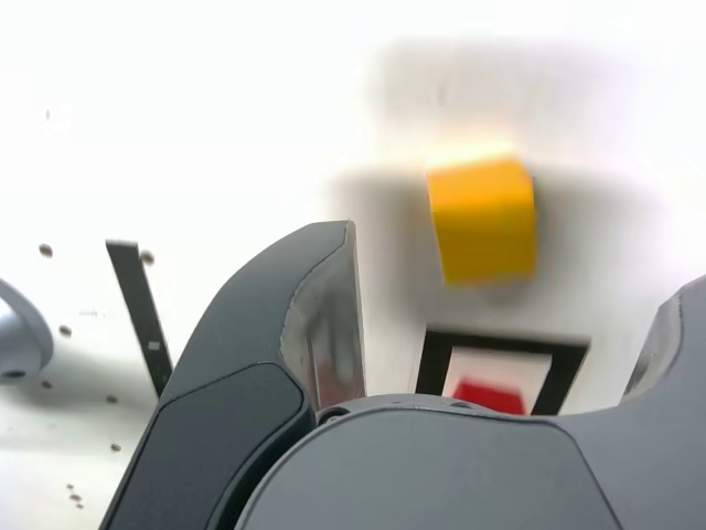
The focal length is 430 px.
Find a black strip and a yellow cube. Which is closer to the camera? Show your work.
Black strip: pixel (124, 253), depth: about 25.2 cm
Yellow cube: pixel (481, 201), depth: about 17.2 cm
Depths: 17.2 < 25.2
Answer: yellow cube
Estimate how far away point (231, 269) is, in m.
0.251
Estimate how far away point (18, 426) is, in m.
0.366
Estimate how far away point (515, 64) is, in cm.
17.7
